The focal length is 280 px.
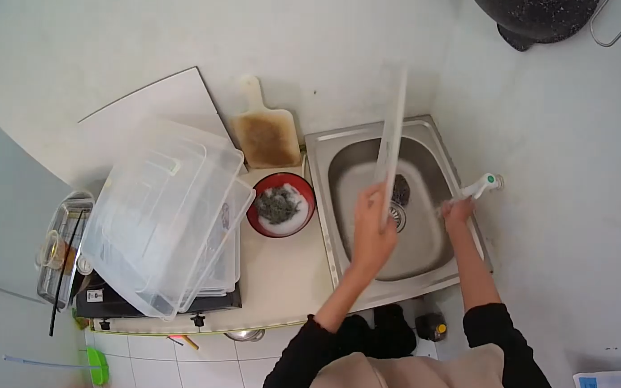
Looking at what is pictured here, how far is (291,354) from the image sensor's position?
0.368 metres

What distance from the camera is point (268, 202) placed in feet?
2.436

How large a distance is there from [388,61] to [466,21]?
231mm

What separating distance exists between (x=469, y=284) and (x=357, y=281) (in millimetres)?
197

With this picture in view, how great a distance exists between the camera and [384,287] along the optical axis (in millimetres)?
699

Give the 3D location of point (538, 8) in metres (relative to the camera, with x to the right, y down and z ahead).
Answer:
(0.263, -0.228, 0.185)

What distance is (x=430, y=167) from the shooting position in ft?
2.444

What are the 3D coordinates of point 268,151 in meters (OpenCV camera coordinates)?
(-0.117, -0.118, 0.763)

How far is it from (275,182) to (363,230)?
0.402 metres

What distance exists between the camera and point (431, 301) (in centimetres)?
110.0

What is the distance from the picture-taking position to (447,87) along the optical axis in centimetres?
61.7

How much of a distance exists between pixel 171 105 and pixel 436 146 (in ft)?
2.413

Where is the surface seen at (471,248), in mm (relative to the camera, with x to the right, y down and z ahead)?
(294, 102, 441)

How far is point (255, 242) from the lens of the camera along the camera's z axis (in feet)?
2.400

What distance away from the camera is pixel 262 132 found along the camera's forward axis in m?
0.710

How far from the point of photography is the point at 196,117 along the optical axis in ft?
2.040
